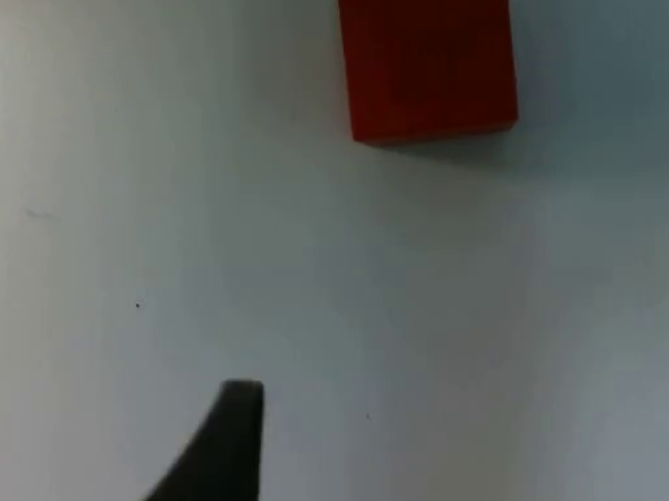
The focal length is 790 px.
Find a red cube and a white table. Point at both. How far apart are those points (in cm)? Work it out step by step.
Red cube: pixel (427, 45), depth ≈ 23.3 cm
White table: pixel (61, 153), depth ≈ 31.7 cm
Difference across the image ≈ 13.3 cm
Depth difference = 31.7 - 23.3 = 8.4 cm
Total distance = sqrt(difference across the image^2 + depth difference^2) = sqrt(13.3^2 + 8.4^2) = 15.7 cm
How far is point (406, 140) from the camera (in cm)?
25.5
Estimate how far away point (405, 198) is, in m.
0.29
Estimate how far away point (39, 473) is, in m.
0.33
